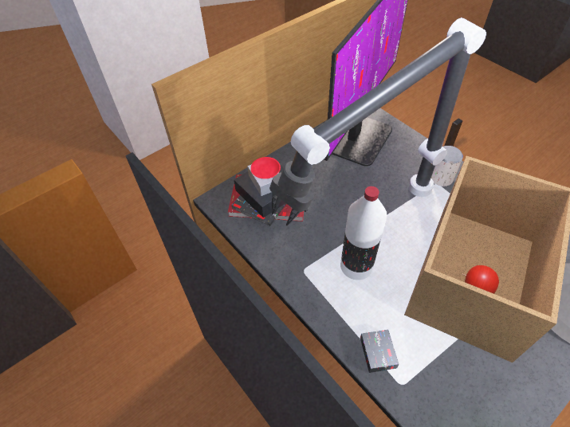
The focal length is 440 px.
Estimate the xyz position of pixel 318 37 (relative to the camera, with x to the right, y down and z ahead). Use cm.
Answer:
(9.7, -51.4, 125.6)

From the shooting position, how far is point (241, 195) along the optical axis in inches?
50.87

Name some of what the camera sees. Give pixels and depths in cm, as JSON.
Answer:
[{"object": "can", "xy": [447, 166], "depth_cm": 127.6}, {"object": "bowl", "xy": [265, 167], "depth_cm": 123.7}, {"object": "box", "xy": [379, 350], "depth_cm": 101.2}, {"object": "bottle", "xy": [363, 235], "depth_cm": 99.4}]

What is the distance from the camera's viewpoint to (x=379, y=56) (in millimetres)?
1289

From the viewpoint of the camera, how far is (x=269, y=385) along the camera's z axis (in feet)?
4.032

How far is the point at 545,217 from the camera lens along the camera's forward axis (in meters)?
1.131

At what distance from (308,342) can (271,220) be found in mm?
971

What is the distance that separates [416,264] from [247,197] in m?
0.507

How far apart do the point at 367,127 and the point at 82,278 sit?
1.469m

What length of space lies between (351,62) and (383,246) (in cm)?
50.2

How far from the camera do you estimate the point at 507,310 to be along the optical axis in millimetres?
884

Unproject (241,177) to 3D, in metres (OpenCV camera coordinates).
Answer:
(-0.129, -0.107, 1.278)

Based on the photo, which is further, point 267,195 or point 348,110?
point 267,195

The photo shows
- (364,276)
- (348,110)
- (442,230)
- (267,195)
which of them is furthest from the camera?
(267,195)

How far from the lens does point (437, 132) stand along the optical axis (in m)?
1.132

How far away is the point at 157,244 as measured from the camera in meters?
2.359

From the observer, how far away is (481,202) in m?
1.199
